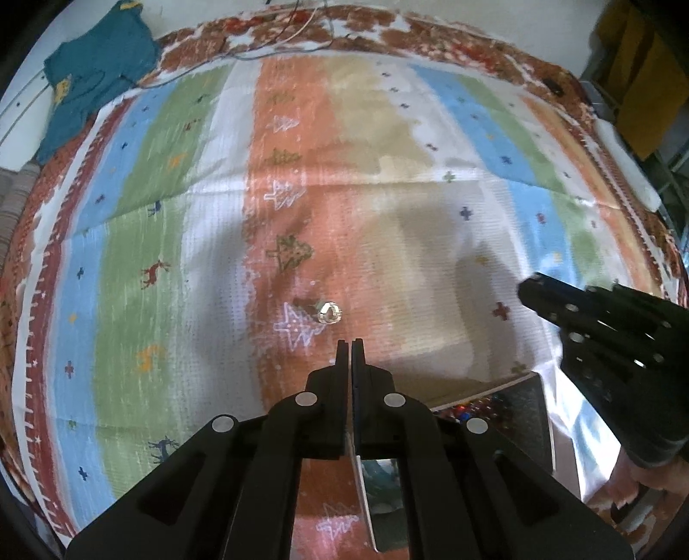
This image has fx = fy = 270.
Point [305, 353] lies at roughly 0.19 m from the camera.
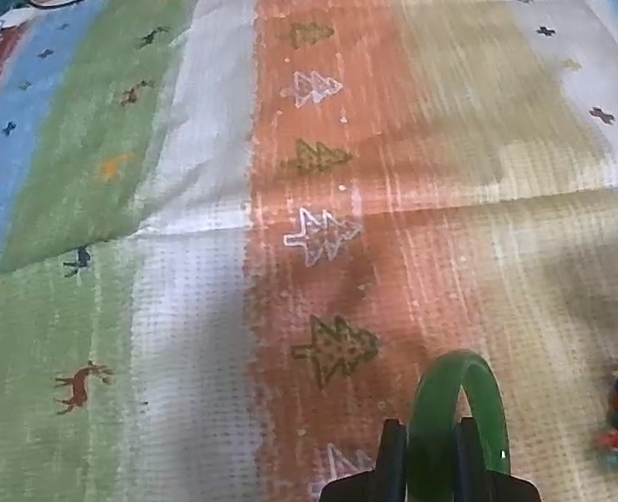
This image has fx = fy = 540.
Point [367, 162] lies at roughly 0.31 m from the camera.
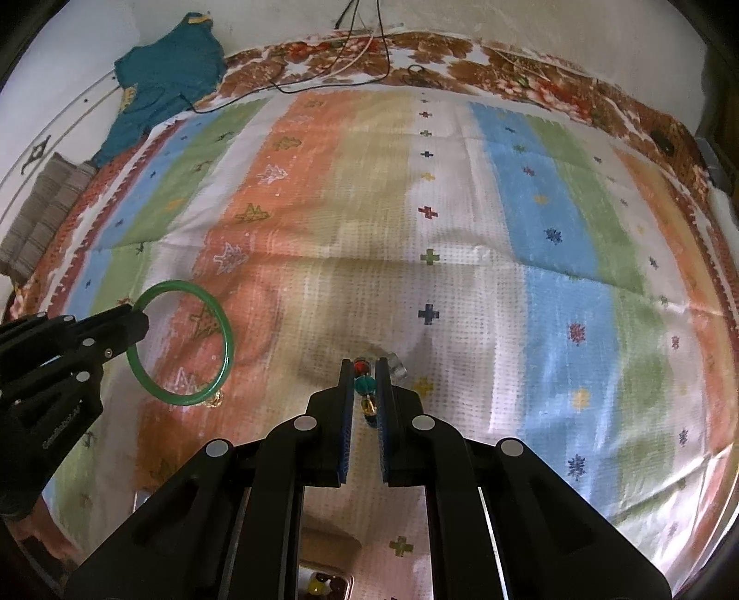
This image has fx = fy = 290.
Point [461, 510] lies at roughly 0.04 m from the camera.
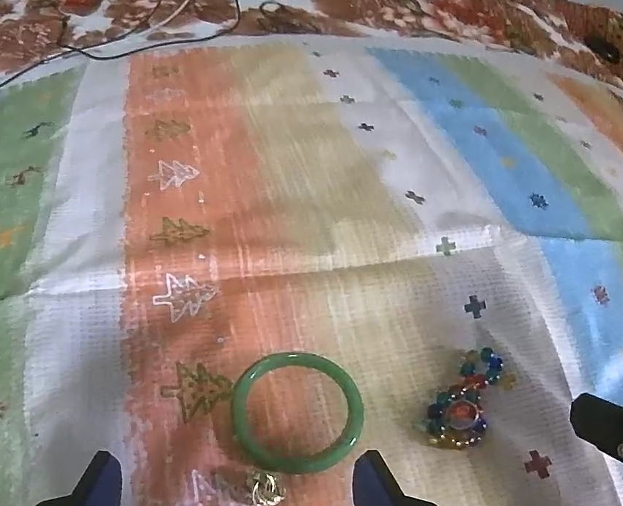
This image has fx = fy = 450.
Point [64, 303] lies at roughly 0.25 m from the camera.
